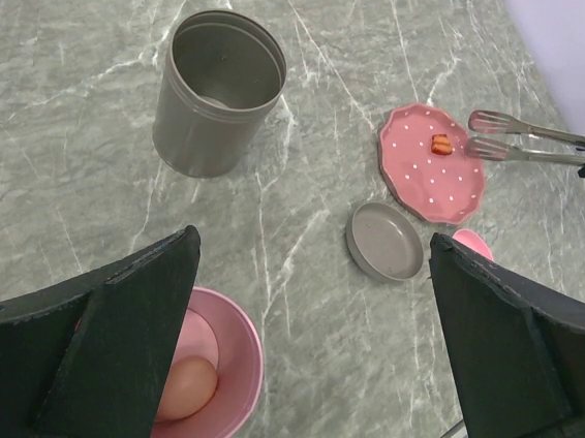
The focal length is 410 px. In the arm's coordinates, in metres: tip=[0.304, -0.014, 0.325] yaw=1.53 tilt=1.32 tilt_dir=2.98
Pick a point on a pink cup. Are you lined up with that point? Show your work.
Pink cup: pixel (228, 337)
Where the gripper would land if lowered vertically: (222, 300)
Gap right in the image: about 0.024 m
Gap up in the image: about -0.020 m
Image right, in the arm's axes = (cos(yaw), sin(yaw)) = (cos(1.53), sin(1.53)) = (0.041, 0.999)
Image up, in the arm's axes = (-sin(yaw), cos(yaw)) = (-0.999, 0.041)
Move = gap right * image right + gap up * image up = 0.024 * (0.041, 0.999) + (-0.020) * (-0.999, 0.041) = (0.021, 0.023) m
Target = tip + move = (0.304, -0.014) + (0.021, 0.023) = (0.325, 0.009) m
Distance to move = sqrt(0.021^2 + 0.023^2) = 0.031 m
Lined up (within 0.02 m)? 0.031 >= 0.02, so no
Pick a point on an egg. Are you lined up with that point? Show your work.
Egg: pixel (191, 381)
Where the gripper would land if lowered vertically: (222, 300)
Gap right in the image: about 0.000 m
Gap up in the image: about -0.057 m
Image right, in the arm's axes = (cos(yaw), sin(yaw)) = (cos(1.53), sin(1.53)) = (0.041, 0.999)
Image up, in the arm's axes = (-sin(yaw), cos(yaw)) = (-0.999, 0.041)
Move = gap right * image right + gap up * image up = 0.000 * (0.041, 0.999) + (-0.057) * (-0.999, 0.041) = (0.057, -0.002) m
Target = tip + move = (0.304, -0.014) + (0.057, -0.002) = (0.361, -0.016) m
Distance to move = sqrt(0.057^2 + (-0.002)^2) = 0.057 m
Lined up (within 0.02 m)? 0.057 >= 0.02, so no
